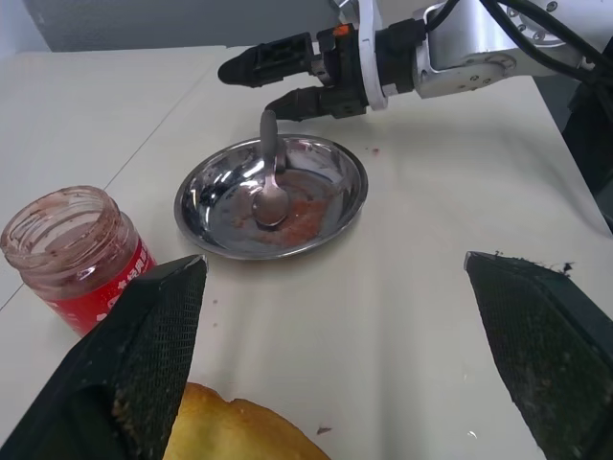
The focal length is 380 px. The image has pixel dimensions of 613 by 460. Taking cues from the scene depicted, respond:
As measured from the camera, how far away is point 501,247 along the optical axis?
256mm

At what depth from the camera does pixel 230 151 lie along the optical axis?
0.317 meters

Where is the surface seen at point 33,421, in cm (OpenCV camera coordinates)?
(-3.9, 2.7, 5.3)

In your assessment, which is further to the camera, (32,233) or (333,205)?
(333,205)

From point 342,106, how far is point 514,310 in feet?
0.839

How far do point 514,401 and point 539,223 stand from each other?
23.0cm

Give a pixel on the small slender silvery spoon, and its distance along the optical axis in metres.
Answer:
[272,183], 0.309 metres

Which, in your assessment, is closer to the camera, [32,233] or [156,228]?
[32,233]

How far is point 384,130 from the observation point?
36.7cm

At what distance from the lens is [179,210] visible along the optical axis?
275mm

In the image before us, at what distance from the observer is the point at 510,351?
0.079 metres

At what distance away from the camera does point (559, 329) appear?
63 mm

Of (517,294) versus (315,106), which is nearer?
(517,294)

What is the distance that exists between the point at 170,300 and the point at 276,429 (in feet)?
0.364

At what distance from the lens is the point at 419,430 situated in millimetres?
184

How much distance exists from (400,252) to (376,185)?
7.5cm

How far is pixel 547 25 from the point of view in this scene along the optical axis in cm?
21.2

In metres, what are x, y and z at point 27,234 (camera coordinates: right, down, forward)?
(-0.144, 0.000, 0.195)
